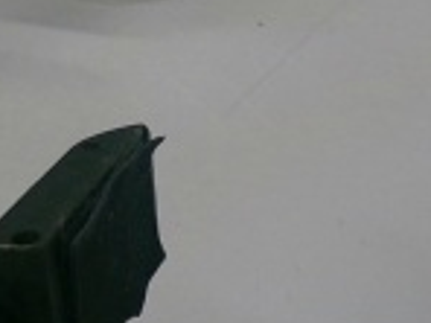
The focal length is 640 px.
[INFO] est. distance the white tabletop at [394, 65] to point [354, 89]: 24 millimetres
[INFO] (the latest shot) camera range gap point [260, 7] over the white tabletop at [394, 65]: 81 millimetres
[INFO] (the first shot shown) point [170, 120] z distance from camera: 278 millimetres
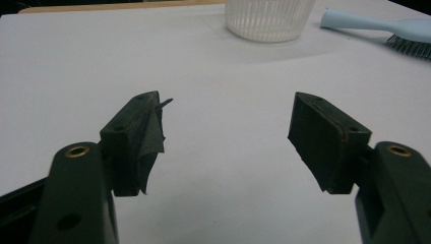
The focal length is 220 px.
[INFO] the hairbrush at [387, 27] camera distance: 341 millimetres
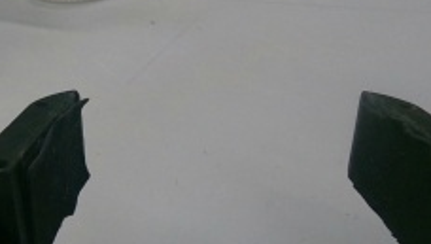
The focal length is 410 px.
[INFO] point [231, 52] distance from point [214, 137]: 85 millimetres
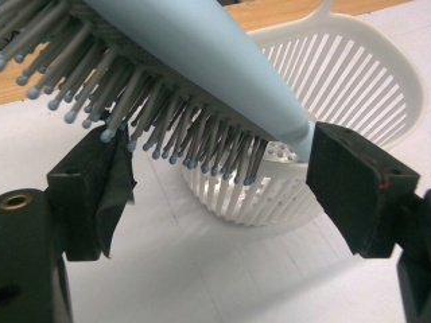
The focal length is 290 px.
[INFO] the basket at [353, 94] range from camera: 207 millimetres
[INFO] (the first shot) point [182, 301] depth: 195 millimetres
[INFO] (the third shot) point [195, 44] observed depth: 292 millimetres
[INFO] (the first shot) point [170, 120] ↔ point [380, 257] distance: 123 millimetres
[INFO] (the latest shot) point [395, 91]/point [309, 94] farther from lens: point [309, 94]
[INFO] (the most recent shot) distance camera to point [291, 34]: 181 millimetres
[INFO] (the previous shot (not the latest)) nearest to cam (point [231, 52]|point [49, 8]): point [231, 52]
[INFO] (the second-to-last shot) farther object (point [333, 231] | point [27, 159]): point [333, 231]
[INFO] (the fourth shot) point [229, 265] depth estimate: 191 millimetres
